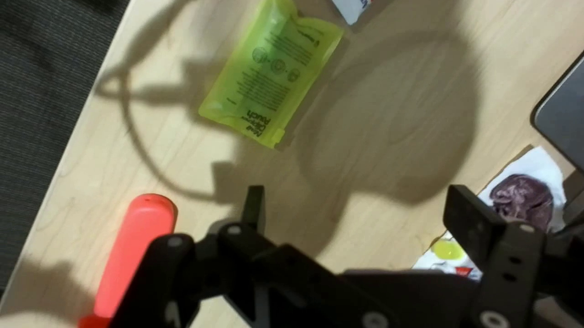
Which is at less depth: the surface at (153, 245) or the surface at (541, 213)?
the surface at (153, 245)
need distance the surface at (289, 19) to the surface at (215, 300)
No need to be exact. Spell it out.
twenty-six centimetres
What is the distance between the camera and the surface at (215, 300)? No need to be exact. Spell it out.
thirty-two centimetres
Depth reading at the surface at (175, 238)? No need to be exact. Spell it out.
eleven centimetres
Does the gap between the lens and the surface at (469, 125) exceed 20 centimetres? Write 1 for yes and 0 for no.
1
